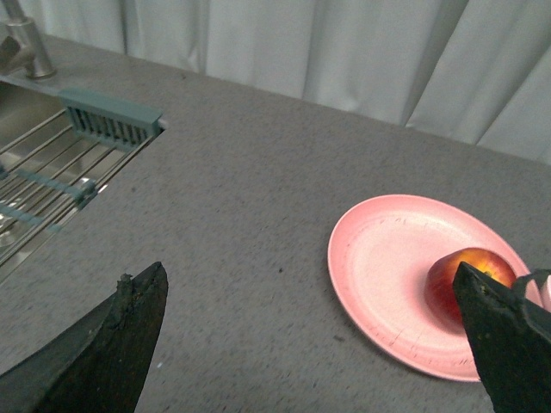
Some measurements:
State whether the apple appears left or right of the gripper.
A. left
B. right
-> B
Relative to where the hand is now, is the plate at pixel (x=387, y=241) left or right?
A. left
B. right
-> B
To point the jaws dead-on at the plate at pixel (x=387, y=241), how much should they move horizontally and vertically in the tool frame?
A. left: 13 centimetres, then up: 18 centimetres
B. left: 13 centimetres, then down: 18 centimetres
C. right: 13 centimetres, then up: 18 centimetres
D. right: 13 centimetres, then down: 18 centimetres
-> D
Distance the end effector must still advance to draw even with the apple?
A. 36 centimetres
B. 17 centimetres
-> B
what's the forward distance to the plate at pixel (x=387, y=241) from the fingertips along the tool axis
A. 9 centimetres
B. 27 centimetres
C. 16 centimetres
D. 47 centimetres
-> B
